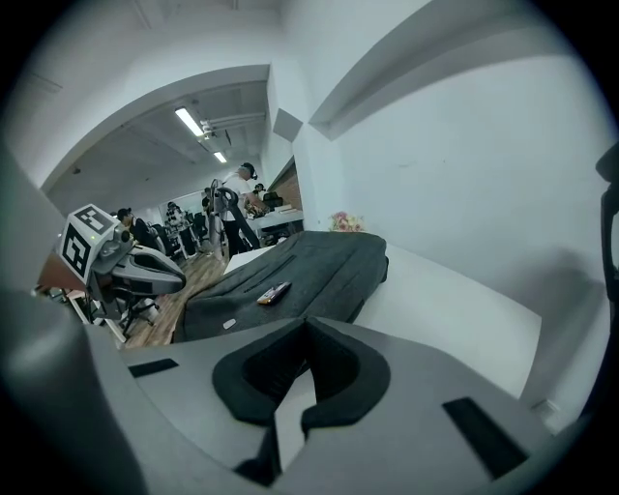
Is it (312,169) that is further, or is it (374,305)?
(312,169)

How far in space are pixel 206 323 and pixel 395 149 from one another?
0.834 meters

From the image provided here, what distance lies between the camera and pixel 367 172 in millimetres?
714

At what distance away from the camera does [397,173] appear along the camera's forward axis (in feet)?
1.767

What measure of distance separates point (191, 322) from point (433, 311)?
438 millimetres

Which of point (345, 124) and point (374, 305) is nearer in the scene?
point (374, 305)

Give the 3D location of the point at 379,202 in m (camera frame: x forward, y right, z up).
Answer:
(0.699, 0.363, 0.222)

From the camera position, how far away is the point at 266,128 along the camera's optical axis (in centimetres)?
244.0

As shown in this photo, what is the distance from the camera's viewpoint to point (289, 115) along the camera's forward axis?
0.807 meters

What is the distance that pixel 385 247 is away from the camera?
286mm

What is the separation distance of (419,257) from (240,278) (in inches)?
19.50

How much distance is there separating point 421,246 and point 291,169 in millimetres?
2084

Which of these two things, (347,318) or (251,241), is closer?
(347,318)

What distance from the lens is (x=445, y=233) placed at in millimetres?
414

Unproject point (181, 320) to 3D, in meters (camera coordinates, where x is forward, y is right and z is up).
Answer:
(0.202, -0.240, -0.141)

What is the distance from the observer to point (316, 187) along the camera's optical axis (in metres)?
0.986

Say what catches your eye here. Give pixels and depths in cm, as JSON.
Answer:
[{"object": "bag", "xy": [310, 267], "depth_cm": 31.1}]

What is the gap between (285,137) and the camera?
1.133m
